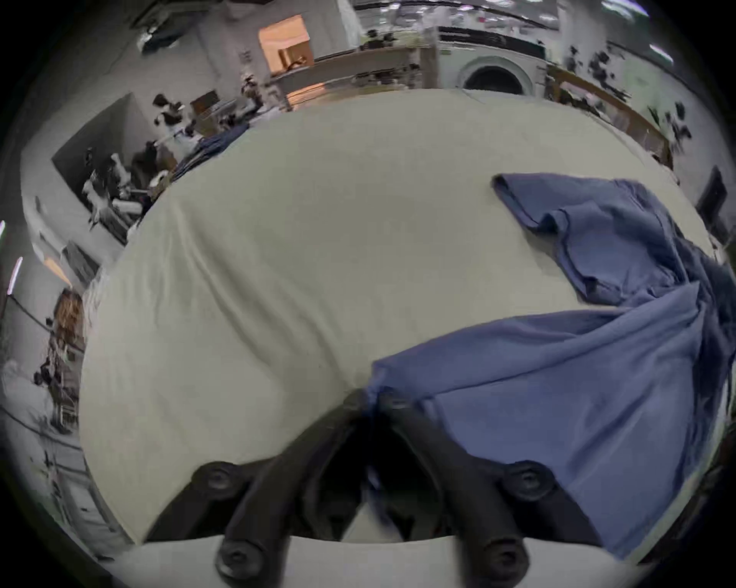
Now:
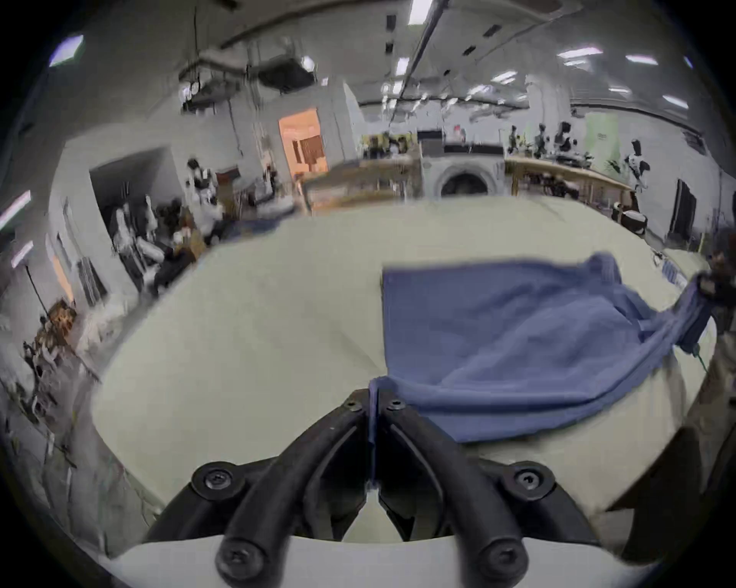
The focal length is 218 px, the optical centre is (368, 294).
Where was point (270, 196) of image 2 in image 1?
[252, 111]
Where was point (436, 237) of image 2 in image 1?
[477, 137]
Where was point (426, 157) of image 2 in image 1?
[444, 43]
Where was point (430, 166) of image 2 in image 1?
[449, 54]
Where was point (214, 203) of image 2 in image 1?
[191, 134]
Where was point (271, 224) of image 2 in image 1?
[226, 141]
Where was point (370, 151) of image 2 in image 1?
[367, 44]
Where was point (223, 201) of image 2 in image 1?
[202, 129]
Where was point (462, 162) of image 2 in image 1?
[492, 55]
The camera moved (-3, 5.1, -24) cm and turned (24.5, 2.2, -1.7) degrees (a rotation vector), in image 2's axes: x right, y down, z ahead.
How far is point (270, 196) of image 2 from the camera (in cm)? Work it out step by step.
Same point in image 1: (252, 111)
Lens distortion: too large to triangulate
Estimated depth ≈ 317.4 cm
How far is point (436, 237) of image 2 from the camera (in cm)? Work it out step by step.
Same point in image 1: (477, 137)
Lens distortion: too large to triangulate
Estimated depth ≈ 55.9 cm
